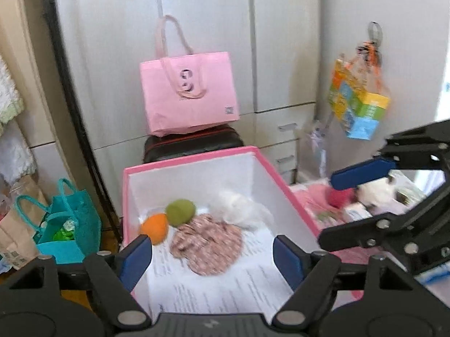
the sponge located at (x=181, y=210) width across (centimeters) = 4.7
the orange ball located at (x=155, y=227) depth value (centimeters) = 38.9
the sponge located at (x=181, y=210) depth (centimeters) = 41.2
